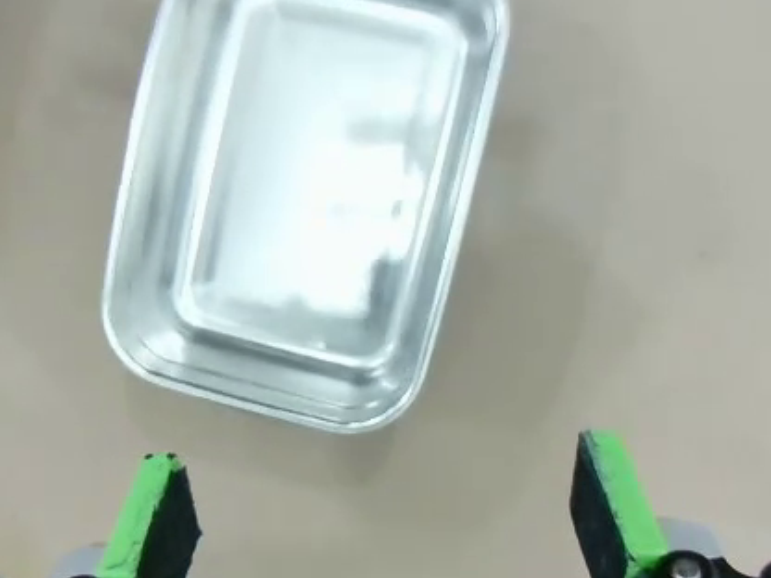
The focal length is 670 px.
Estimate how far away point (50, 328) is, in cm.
30.8
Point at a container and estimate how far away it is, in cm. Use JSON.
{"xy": [315, 99], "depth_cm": 28.0}
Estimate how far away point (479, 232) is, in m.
0.286
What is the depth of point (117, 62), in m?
0.284
